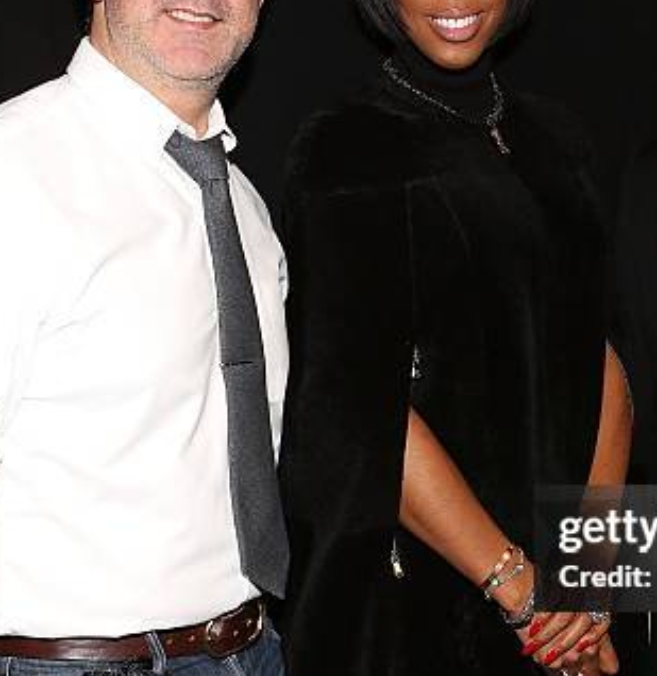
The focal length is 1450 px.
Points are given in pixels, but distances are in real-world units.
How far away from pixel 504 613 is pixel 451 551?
0.12 m

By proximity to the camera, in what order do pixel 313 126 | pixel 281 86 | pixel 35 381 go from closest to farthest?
1. pixel 35 381
2. pixel 313 126
3. pixel 281 86

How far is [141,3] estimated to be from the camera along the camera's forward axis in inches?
67.6

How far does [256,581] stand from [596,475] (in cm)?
54

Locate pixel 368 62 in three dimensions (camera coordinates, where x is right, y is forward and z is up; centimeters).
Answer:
(7, 235, 45)

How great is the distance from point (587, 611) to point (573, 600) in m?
0.03

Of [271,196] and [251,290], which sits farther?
[271,196]

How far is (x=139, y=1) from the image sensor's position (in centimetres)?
172

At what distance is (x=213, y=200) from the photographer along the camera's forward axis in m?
1.77

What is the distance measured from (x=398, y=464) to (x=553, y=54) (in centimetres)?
91

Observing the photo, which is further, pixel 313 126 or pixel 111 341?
pixel 313 126

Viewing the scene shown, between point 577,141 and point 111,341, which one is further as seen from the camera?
point 577,141

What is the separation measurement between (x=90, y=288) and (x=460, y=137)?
1.89 feet

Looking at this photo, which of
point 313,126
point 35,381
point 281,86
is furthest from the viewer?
point 281,86

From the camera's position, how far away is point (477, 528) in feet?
6.13

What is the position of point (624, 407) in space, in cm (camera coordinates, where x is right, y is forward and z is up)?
(43, 208, -10)

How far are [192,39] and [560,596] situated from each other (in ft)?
2.89

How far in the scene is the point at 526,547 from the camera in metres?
1.93

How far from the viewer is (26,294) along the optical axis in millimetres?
1554

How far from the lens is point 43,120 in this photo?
166cm

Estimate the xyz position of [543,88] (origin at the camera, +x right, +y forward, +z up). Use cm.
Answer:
(36, 244, 42)

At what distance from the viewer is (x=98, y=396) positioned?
64.2 inches

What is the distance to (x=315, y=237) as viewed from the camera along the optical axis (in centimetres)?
186
